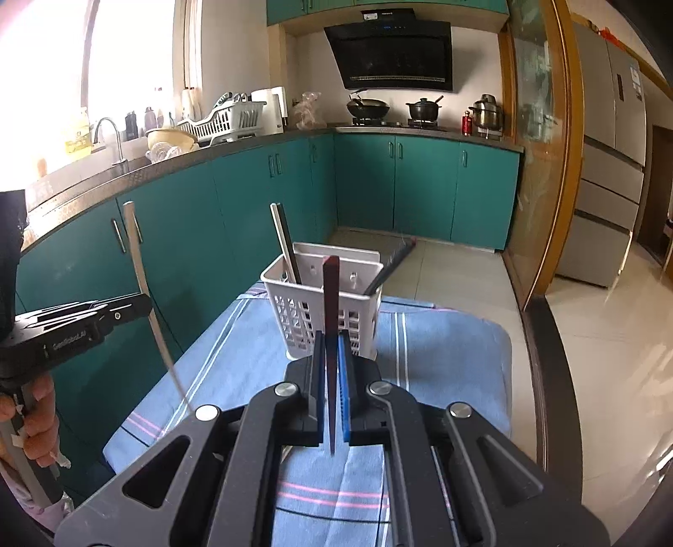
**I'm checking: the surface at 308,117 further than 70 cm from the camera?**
Yes

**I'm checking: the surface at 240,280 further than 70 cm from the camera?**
Yes

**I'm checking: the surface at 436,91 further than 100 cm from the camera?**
Yes

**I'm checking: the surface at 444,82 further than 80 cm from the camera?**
Yes

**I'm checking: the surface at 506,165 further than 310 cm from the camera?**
No

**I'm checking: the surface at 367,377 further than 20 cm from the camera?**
No

